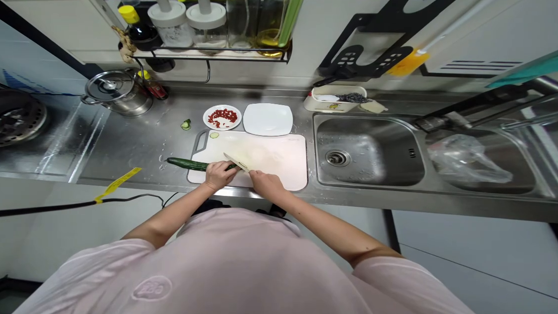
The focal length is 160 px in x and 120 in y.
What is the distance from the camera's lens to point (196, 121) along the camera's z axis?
0.545m

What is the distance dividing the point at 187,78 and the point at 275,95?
1.219 ft

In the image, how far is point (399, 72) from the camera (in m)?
0.560

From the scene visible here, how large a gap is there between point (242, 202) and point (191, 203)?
765mm

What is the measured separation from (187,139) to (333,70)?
0.536 m

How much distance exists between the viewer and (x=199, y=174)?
484 mm

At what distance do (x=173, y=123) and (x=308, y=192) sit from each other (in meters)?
0.592

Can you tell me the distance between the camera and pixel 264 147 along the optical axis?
569mm

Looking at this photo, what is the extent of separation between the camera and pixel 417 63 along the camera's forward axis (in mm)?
531

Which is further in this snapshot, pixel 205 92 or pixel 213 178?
pixel 205 92

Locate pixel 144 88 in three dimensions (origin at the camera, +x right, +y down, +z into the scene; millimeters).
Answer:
(-492, -344, 459)

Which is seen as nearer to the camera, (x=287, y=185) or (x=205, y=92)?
(x=287, y=185)

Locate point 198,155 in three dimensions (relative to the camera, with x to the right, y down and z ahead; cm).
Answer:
(-27.9, -0.4, 49.9)

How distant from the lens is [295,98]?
0.673 metres

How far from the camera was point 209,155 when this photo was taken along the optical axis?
20.11 inches

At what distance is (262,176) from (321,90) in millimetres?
508

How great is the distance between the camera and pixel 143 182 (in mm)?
437

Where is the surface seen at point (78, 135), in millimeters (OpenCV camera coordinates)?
(-774, -108, 416)

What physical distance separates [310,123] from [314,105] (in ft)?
0.288

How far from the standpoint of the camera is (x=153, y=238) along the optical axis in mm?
260
